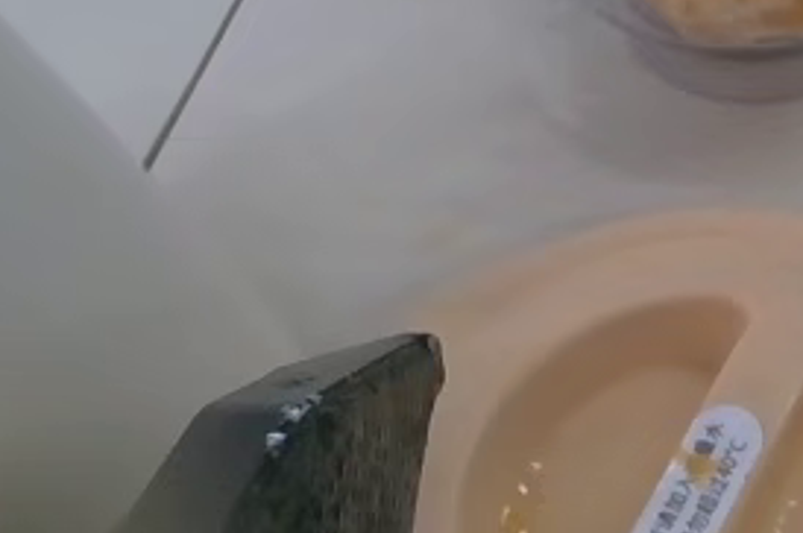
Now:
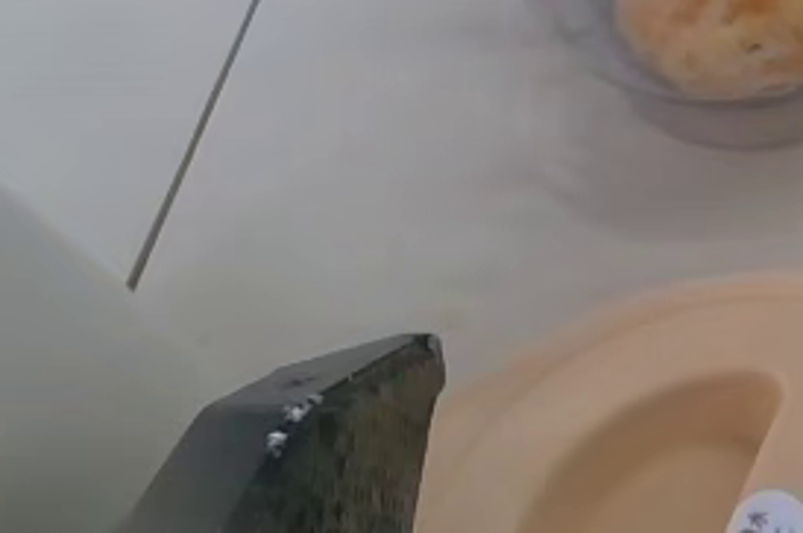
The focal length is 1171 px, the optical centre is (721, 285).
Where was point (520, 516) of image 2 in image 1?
[490, 414]
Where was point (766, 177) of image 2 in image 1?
[757, 128]
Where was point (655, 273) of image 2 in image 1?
[642, 209]
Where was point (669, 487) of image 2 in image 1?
[635, 402]
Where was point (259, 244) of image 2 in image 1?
[265, 153]
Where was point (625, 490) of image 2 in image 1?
[593, 401]
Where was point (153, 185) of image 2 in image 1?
[168, 90]
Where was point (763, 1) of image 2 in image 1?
out of view
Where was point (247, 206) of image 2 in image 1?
[257, 116]
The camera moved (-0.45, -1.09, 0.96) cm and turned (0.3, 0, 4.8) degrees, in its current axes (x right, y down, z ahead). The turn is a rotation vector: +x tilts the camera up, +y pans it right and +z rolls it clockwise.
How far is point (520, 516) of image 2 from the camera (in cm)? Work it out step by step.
Same point in image 1: (490, 414)
Lens distortion: small
Without the rotation = (490, 414) rotated by (-0.3, 0, -4.8) degrees = (502, 439)
Disparity in y = 439 - 516 = -77 px
Pixels from centre = 439 - 285 = 154 px
Depth = (focal length * move down - pixels from centre * move ahead) / disparity = (1171 * (-1.09) - 154 * 0.96) / (-77) = (-1276.39 - 147.84) / (-77) = -1424.23 / (-77) = 18.5 cm
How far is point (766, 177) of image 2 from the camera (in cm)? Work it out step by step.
Same point in image 1: (757, 128)
Lens distortion: small
Without the rotation = (757, 128) rotated by (-0.3, 0, -4.8) degrees = (744, 132)
Disparity in y = 132 - 177 = -45 px
Pixels from centre = 132 - 285 = -153 px
Depth = (focal length * move down - pixels from centre * move ahead) / disparity = (1171 * (-1.09) - (-153) * 0.96) / (-45) = (-1276.39 - (-146.88)) / (-45) = -1129.51 / (-45) = 25.1 cm
